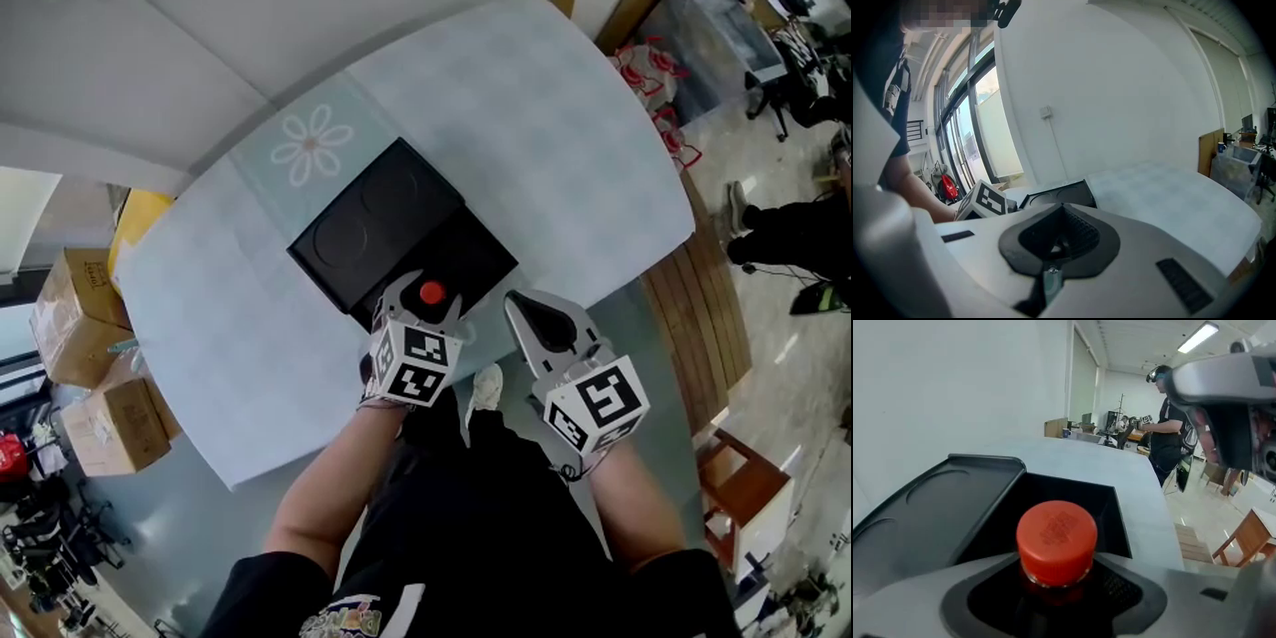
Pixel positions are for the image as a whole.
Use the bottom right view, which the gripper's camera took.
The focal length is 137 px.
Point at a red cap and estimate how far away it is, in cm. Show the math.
Position in the image: (1057, 543)
Edges: (1017, 543), (1097, 543)
Size in the image = 1097 - 1017 = 80 px
Physical size: about 4.4 cm
Distance = focal length * physical size / size in the image = 137 * 4.4 / 80 = 7.5 cm
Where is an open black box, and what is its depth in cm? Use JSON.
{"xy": [1074, 497], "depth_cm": 18.8}
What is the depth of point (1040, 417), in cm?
122.5
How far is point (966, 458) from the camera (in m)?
0.187
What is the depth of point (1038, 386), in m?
1.036
